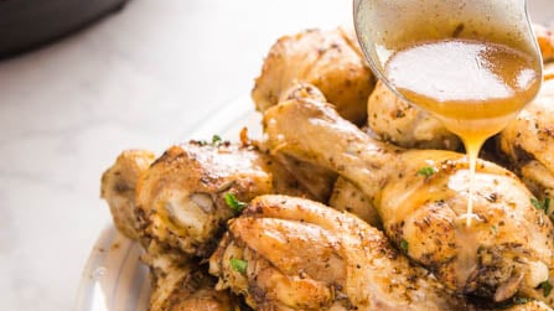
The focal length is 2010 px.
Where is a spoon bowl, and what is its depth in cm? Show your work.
Location: (440, 9)
Endpoints: (353, 5), (526, 11)
Apparent size = √((526 - 353)² + (11 - 5)²) = 173 px
Real size ≈ 6.2 cm
Depth = focal length × real size / apparent size = 2010 × 6.2 / 173 = 72.0 cm
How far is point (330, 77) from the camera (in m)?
0.734
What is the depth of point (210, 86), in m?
0.855
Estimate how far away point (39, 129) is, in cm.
82.4
